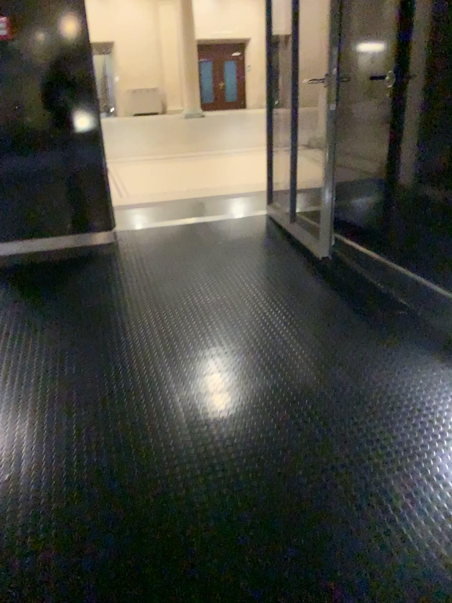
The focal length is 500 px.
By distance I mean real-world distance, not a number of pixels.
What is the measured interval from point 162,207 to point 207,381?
270 centimetres

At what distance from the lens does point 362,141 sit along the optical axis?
2.87 metres

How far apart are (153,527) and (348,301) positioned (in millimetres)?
1753

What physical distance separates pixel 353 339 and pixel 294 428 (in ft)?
2.46

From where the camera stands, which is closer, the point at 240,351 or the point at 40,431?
the point at 40,431

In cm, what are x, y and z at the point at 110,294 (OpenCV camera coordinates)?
(-67, 0, 295)

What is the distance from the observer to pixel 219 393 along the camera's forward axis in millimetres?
2129

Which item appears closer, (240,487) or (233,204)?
(240,487)

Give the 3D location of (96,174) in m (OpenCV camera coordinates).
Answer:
(-0.94, -0.88, 3.65)

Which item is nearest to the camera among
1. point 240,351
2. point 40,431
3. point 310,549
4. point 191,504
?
point 310,549

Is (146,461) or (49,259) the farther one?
(49,259)

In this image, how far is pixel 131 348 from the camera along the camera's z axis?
8.07 feet

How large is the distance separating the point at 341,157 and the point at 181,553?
2.34 metres

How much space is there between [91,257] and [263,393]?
6.11 ft

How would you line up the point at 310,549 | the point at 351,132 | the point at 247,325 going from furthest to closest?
the point at 351,132 → the point at 247,325 → the point at 310,549

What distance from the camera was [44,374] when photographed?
226 centimetres

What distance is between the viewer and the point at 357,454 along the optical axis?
1.77m

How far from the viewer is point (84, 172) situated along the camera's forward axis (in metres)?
3.58

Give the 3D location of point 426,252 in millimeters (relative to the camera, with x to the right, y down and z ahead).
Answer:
(1071, -228, 2666)

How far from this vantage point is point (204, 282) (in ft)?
10.2

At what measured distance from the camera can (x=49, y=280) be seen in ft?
10.4

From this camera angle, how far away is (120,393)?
84.2 inches

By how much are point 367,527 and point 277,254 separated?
2.26m
